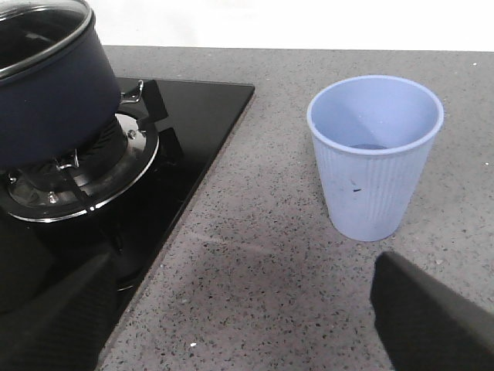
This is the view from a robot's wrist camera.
Input: Gust hitting the metal-rimmed lid at column 36, row 27 on its outward-facing side: would it move left or right in the photo?
Output: right
Input: If someone said the metal-rimmed lid at column 36, row 27 is to the right of the pale blue ribbed cup at column 374, row 124 in this photo, would they be wrong?
Output: yes
Input: If you covered the half of the photo that doesn't show the pale blue ribbed cup at column 374, row 124, which half would stay visible, right or left?
Output: right
Input: If a banner gradually covered the image from the top down, which of the pale blue ribbed cup at column 374, row 124 or the metal-rimmed lid at column 36, row 27 would be hidden first?
Output: the metal-rimmed lid
